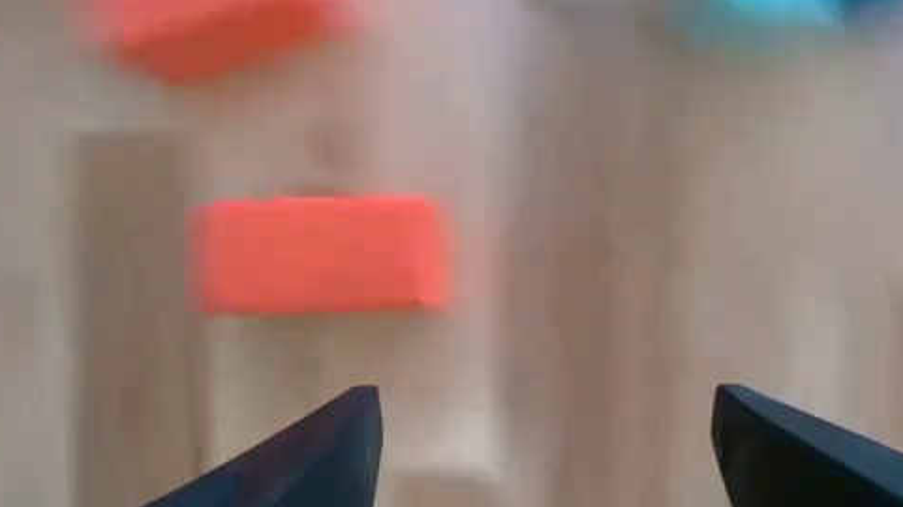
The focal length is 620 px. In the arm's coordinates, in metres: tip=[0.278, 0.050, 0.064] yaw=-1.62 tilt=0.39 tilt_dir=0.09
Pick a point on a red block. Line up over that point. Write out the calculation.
Red block: at (316, 254)
Going straight down, the gripper lands at: (546, 374)
Offset right in the picture ≈ -0.062 m
Offset up in the picture ≈ 0.033 m
Picture right, in the arm's axes = (cos(yaw), sin(yaw)) = (cos(-1.62), sin(-1.62)) = (-0.049, -0.999)
Picture up, in the arm's axes = (-sin(yaw), cos(yaw)) = (0.999, -0.049)
Move = offset right × picture right + offset up × picture up = -0.062 × (-0.049, -0.999) + 0.033 × (0.999, -0.049) = (0.036, 0.060) m
New position = tip + move = (0.278, 0.050) + (0.036, 0.060) = (0.314, 0.110) m
Length of the move = √(0.036² + 0.060²) = 0.070 m
Lined up to begin with (within 0.02 m)? 0.070 ≥ 0.02, so no
